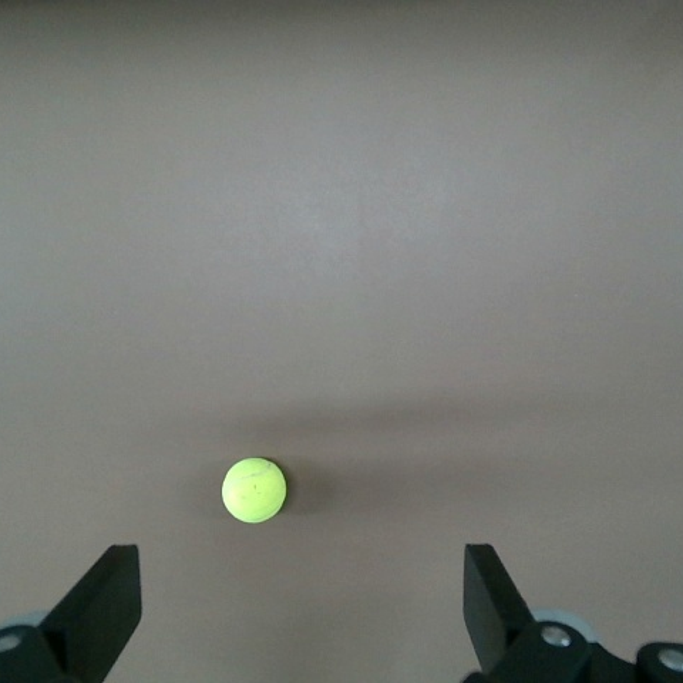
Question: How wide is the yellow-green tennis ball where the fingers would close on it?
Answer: 6.4 cm.

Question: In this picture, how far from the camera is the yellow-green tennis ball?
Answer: 55.7 cm.

